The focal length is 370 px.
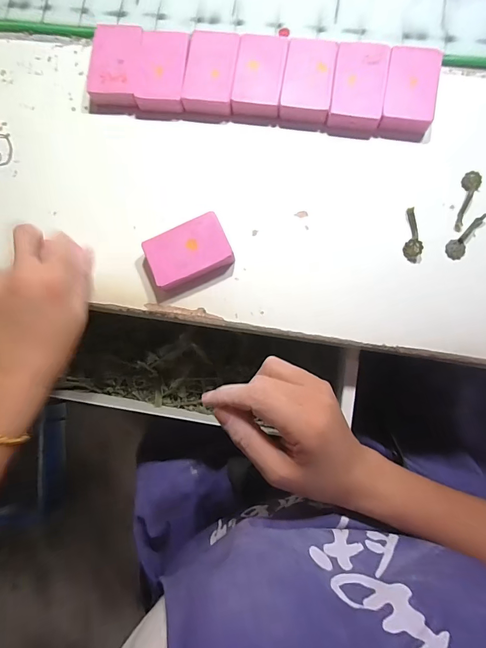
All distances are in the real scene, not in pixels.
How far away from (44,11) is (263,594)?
0.529 m

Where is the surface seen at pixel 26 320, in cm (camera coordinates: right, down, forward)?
(-15.9, -0.2, 26.9)

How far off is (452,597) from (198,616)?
0.475 ft

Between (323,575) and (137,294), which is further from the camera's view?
(137,294)

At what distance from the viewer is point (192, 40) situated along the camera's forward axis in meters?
0.336

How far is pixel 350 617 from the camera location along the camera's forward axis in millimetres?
205

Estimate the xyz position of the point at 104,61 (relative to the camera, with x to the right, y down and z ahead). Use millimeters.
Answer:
(-128, -242, 338)

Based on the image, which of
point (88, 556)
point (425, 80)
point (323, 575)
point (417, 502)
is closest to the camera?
point (323, 575)

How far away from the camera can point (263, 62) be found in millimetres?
326

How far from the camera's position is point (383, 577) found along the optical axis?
0.232m

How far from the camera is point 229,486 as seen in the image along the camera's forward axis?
38.4 centimetres

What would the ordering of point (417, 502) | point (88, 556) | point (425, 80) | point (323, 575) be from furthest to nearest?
1. point (88, 556)
2. point (425, 80)
3. point (417, 502)
4. point (323, 575)

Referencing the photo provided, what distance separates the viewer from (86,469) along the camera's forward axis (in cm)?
106.5

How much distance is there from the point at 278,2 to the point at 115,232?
10.46 inches

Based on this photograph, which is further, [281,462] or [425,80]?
[425,80]

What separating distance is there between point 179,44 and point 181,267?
21.1 cm

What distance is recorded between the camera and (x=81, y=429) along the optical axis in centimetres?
106.4

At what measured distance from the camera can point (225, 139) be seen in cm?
34.8

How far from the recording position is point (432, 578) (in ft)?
0.735

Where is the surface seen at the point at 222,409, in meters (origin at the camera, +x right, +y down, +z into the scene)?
(-0.014, 0.061, 0.263)

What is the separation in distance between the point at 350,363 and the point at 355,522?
0.139m

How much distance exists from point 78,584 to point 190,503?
2.946 ft

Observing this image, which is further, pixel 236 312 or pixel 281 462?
pixel 236 312
